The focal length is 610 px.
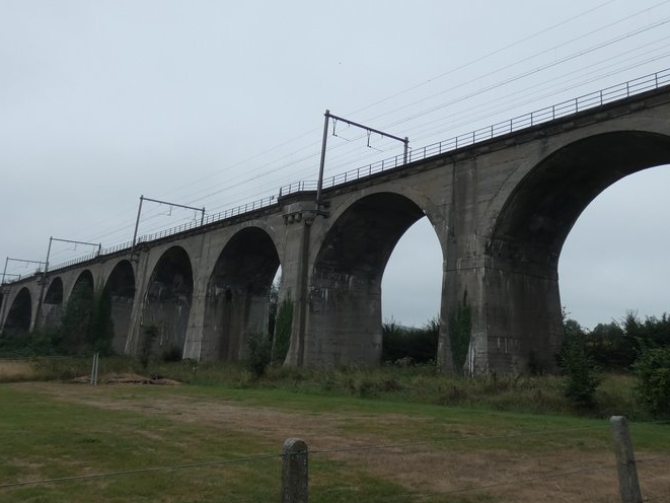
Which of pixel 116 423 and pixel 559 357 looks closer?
pixel 116 423

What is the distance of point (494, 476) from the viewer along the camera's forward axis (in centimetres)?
905

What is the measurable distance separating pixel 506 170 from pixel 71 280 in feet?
217

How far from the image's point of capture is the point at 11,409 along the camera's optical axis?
18.9 metres

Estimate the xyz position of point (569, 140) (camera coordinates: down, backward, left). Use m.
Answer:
(-5.04, -26.93, -10.64)

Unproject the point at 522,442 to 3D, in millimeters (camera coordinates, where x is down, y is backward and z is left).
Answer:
(3963, -12559, -3899)

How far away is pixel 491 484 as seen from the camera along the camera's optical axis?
845 cm

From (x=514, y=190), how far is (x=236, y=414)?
17.6 m

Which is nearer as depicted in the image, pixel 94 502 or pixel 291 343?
pixel 94 502

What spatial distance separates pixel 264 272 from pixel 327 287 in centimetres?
1472

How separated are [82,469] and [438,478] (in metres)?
5.25

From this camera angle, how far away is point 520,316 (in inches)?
1217

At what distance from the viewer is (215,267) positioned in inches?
2085

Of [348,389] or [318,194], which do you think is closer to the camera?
[348,389]

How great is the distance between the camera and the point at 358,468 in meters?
9.50

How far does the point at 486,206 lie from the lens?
99.0 feet

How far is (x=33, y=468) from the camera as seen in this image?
946 cm

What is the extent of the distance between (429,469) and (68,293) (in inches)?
3123

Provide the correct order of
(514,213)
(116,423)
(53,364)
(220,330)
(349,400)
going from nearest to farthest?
(116,423) → (349,400) → (514,213) → (53,364) → (220,330)

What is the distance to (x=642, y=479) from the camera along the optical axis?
28.6 ft

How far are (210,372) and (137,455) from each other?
2917 centimetres

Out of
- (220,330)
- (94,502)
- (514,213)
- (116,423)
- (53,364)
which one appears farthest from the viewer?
(220,330)

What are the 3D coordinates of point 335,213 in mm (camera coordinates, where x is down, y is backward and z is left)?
(-2551, -40612, -28)
